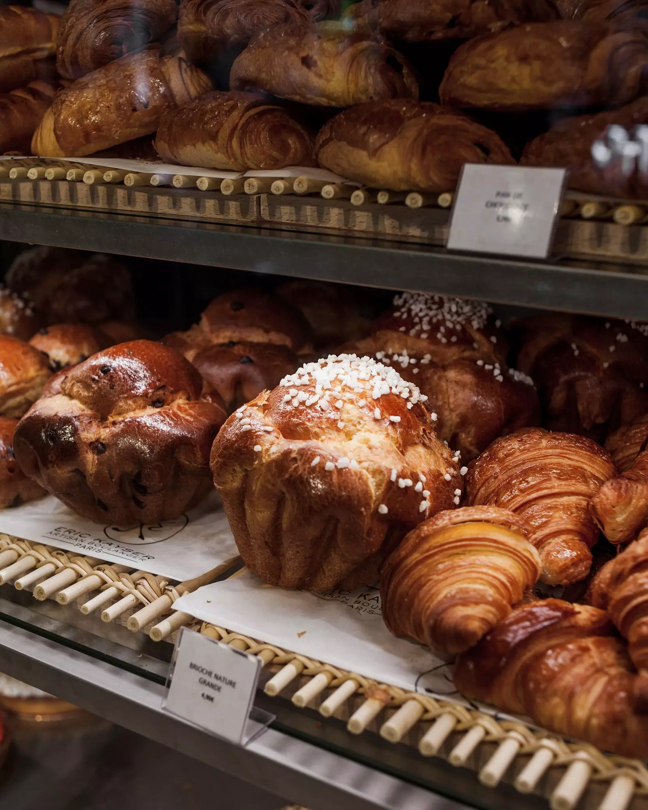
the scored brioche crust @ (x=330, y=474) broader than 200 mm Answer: Nope.
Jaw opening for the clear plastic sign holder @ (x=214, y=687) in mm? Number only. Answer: 67
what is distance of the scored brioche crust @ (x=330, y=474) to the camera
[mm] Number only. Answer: 663
